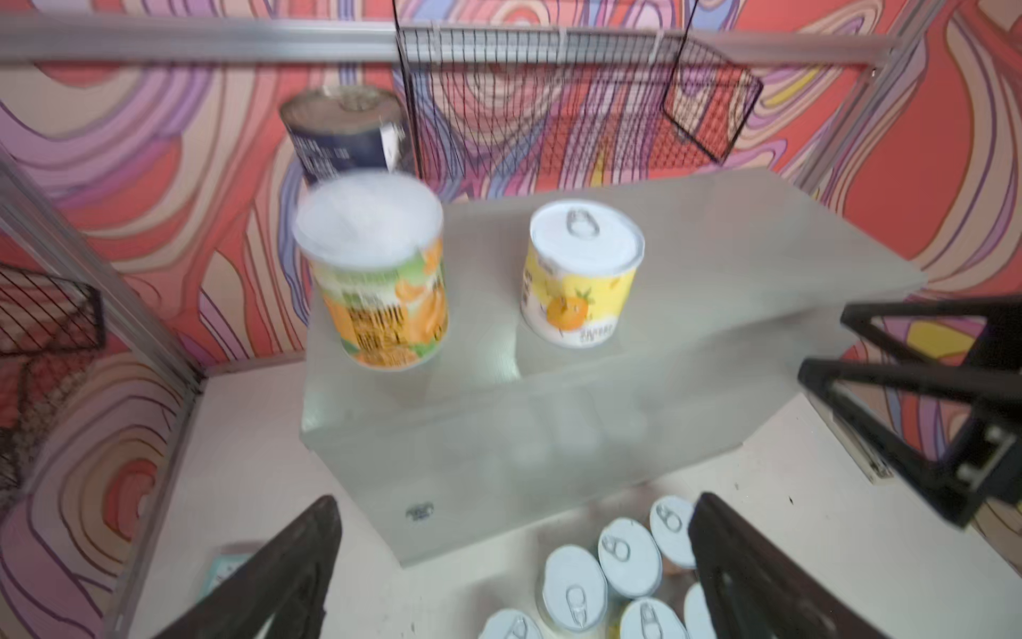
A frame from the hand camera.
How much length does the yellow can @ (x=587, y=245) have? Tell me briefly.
Based on the photo, the length of the yellow can @ (x=587, y=245) is estimated at 10 centimeters.
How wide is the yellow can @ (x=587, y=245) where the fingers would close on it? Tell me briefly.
From the image, the width of the yellow can @ (x=587, y=245) is estimated at 7 centimeters.
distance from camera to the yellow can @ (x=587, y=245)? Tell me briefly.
In camera coordinates, the yellow can @ (x=587, y=245) has a depth of 23 centimeters.
